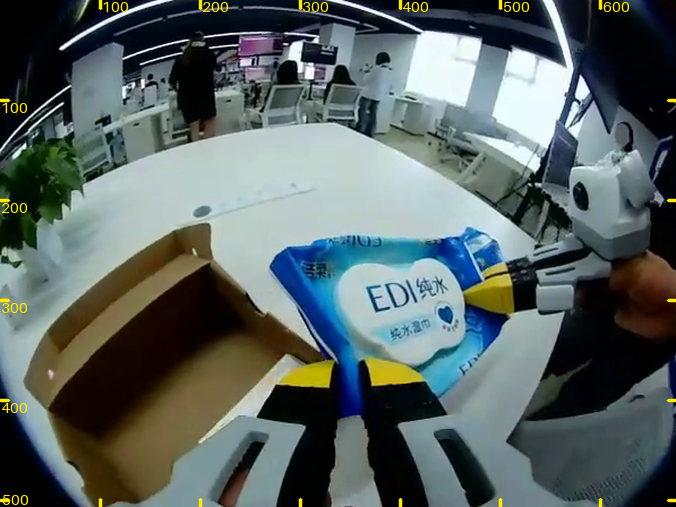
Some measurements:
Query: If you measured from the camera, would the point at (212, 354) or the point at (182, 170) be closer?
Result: The point at (212, 354)
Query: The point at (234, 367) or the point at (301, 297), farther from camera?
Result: The point at (234, 367)
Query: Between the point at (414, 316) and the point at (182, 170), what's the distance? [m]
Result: Roughly 0.719m
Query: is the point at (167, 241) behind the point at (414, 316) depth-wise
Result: Yep
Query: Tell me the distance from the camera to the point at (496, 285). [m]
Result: Roughly 0.154m
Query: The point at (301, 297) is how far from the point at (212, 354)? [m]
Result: Roughly 0.193m
